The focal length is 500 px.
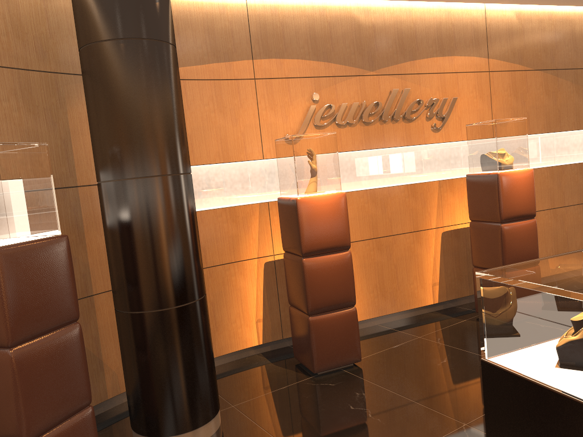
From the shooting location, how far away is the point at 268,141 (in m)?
4.76

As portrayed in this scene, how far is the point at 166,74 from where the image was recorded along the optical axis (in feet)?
10.4

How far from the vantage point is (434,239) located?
5.52m

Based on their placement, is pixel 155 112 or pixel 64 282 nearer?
pixel 64 282

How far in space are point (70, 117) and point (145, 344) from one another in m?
1.79

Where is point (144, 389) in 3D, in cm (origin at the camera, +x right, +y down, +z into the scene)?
(-94, 110, 323)

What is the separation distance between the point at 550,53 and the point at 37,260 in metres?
5.99

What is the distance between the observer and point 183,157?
10.8 ft

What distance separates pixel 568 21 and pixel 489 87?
1.48 metres

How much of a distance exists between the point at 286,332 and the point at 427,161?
2.36 meters

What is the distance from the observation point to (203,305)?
11.2 feet

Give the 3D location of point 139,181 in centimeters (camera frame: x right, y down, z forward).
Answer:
(-93, -23, 310)

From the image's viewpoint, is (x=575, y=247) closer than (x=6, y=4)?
No

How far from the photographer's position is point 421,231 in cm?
546

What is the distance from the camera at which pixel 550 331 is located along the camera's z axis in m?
1.77

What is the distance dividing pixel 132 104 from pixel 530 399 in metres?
2.58

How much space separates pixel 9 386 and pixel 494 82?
5.46m

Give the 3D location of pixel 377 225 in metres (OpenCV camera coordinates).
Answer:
(0.89, 0.07, 5.25)

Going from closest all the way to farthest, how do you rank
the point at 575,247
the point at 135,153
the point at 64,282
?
the point at 64,282
the point at 135,153
the point at 575,247

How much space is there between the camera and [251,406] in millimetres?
3778

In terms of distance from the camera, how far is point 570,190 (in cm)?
624

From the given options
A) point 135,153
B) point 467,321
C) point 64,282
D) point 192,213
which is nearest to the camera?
point 64,282

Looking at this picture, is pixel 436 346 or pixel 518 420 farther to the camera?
pixel 436 346
